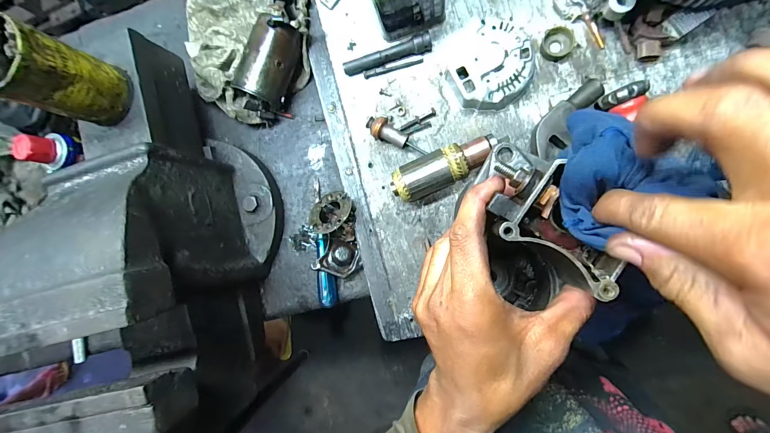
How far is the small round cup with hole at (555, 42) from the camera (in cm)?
43.1
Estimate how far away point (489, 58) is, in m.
0.419
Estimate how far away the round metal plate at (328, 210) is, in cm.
48.3
